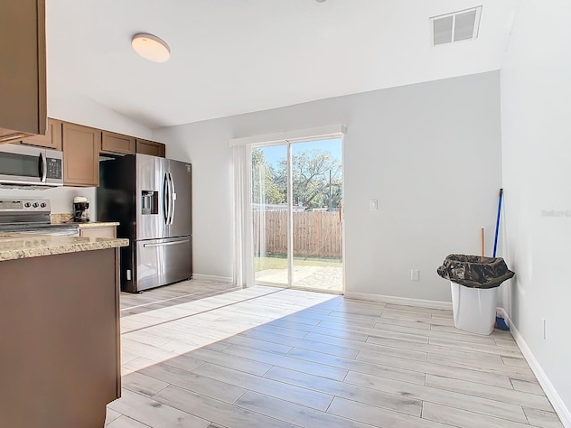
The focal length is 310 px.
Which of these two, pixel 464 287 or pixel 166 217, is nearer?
pixel 464 287

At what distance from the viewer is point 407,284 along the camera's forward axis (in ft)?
11.6

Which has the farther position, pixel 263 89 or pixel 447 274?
pixel 263 89

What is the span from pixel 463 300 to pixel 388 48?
2.47 metres

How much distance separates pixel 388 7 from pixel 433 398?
2.85 meters

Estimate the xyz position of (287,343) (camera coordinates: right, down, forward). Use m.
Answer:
(0.02, 1.08, 2.55)

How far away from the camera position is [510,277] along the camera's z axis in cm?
260

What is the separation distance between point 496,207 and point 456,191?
40 centimetres

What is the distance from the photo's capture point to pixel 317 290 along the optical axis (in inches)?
164

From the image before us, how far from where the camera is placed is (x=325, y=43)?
9.69 feet

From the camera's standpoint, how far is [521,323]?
2.43 meters

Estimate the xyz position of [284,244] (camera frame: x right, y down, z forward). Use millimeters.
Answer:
(-19, 434, 4404)

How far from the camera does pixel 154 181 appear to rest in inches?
169

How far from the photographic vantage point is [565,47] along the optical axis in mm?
1602

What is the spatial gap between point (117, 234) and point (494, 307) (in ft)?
14.6

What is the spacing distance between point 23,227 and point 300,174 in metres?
3.37

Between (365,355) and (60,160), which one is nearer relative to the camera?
(365,355)

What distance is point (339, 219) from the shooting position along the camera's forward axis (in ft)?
13.2

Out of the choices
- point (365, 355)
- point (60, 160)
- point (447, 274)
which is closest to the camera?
point (365, 355)

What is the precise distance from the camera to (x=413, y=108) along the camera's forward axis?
350cm

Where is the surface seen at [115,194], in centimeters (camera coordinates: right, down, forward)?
(-237, -27, 427)

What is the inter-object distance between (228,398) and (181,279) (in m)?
3.17

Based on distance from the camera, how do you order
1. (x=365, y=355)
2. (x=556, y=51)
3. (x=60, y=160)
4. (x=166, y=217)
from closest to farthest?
1. (x=556, y=51)
2. (x=365, y=355)
3. (x=60, y=160)
4. (x=166, y=217)
